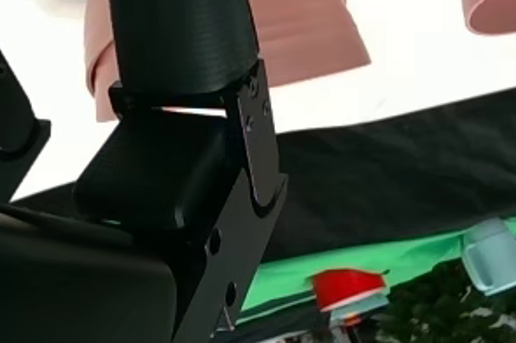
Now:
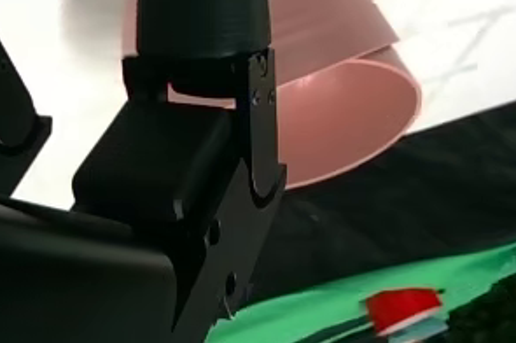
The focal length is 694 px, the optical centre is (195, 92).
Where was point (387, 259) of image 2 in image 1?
[336, 240]
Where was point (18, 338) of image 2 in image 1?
on the gripper
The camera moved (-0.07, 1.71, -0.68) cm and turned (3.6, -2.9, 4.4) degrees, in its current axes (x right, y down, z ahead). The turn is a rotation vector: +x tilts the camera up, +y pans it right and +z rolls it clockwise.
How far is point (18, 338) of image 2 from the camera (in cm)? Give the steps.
Same point in image 1: it moves with the camera, so can't triangulate
Depth by eye ≈ 7.3 cm
